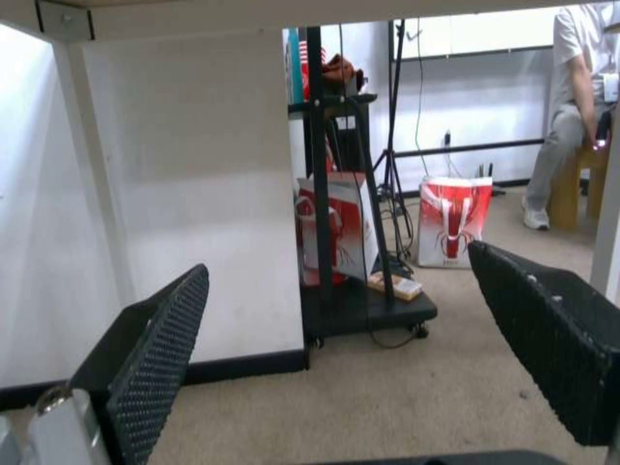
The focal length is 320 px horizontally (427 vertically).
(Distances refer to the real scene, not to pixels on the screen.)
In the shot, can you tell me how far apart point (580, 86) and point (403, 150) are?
4.499 ft

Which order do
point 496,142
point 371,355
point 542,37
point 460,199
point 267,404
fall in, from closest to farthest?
point 267,404 < point 371,355 < point 460,199 < point 542,37 < point 496,142

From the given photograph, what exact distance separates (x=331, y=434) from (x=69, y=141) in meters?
0.82

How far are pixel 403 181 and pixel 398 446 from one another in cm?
250.3

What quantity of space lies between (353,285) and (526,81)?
9.193 feet

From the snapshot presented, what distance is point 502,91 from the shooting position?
291.1 centimetres

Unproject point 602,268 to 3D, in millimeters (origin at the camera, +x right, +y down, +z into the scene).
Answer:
(766, 66, 829)

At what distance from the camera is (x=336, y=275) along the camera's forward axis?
1.19 meters

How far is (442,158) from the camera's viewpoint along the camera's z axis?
9.700ft

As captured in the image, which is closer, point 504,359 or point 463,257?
point 504,359

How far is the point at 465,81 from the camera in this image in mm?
2871

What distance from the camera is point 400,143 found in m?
2.92

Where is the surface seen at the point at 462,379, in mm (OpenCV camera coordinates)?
(400, 288, 837)

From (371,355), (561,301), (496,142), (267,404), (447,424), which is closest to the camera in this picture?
(561,301)

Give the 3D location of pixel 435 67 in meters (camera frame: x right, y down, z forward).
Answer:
(1.112, -1.139, 2.829)

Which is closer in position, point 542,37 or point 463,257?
point 463,257

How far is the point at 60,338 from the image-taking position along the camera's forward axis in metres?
0.86

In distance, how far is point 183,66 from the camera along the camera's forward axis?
744mm

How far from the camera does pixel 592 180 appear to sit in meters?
2.01

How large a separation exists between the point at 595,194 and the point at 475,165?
1.06m

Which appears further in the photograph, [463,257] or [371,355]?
[463,257]

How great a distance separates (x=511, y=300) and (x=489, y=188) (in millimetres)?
1469

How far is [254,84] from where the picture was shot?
76.7 cm
